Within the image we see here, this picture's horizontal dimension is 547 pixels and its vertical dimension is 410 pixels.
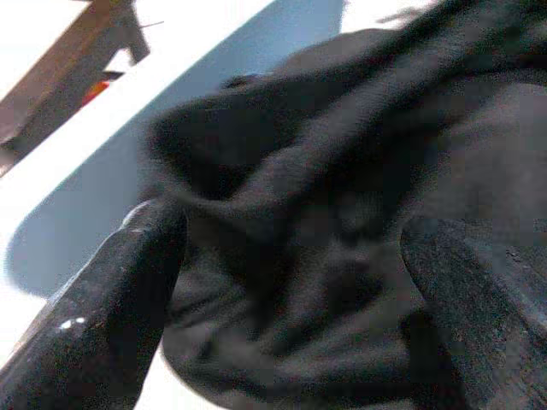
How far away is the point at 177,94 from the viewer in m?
0.228

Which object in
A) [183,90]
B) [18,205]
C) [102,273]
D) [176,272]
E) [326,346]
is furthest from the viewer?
[183,90]

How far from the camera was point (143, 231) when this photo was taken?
74mm

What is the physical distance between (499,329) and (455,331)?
0.015 meters

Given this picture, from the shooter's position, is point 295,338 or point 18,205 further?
point 18,205

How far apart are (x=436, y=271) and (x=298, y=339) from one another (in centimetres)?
7.1

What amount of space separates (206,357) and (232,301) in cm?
3.2

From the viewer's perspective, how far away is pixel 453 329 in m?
0.078

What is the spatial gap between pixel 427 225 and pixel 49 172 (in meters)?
0.193

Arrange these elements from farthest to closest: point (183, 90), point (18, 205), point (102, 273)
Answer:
1. point (183, 90)
2. point (18, 205)
3. point (102, 273)

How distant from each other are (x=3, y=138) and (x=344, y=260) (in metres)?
0.539

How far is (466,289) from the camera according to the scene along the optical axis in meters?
0.073

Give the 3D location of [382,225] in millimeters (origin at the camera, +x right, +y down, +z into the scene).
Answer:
(43, 8, 140)

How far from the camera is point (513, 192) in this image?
132mm

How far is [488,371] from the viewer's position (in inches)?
2.58

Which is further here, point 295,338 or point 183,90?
point 183,90

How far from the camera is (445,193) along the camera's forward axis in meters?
0.138

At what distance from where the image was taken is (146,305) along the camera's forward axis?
0.070 m

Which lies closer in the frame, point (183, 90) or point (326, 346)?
point (326, 346)

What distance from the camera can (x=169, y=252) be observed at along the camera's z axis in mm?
83

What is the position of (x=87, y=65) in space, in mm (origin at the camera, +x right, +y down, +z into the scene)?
(-320, -238, 586)

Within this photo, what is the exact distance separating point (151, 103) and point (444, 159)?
170 millimetres

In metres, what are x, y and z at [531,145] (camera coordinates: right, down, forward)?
(0.104, -0.024, 0.141)
